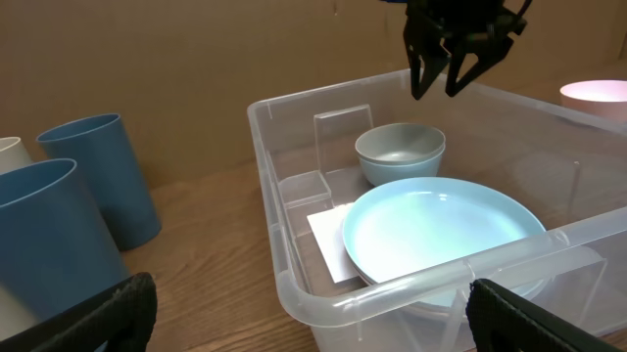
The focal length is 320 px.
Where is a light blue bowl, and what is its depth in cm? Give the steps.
Pixel: (382, 174)
Opposite edges: (363, 171), (440, 162)
Size in pixels = sqrt((440 - 363)**2 + (171 - 162)**2) = 78 px
Physical size ~ 9.5 cm
Depth = focal length * physical size / size in pixels = 320 * 9.5 / 78 = 39.0 cm
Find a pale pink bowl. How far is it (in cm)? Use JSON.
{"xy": [593, 97], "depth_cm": 55.5}
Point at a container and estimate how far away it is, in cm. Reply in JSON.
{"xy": [536, 150], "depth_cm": 30.9}
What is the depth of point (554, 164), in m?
0.296
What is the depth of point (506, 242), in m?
0.303
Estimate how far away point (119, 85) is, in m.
0.496
